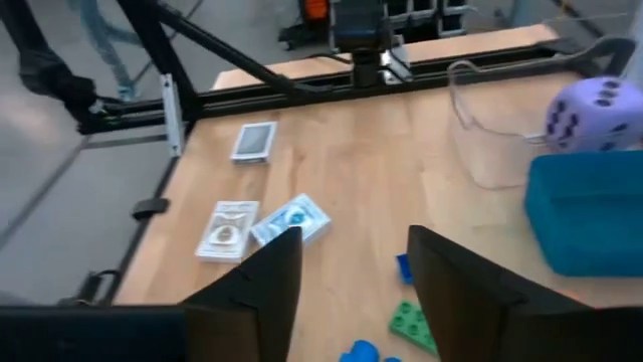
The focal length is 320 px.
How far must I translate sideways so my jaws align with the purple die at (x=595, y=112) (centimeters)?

Right: 31.5 centimeters

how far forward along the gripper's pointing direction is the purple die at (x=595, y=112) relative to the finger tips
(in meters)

0.295 meters

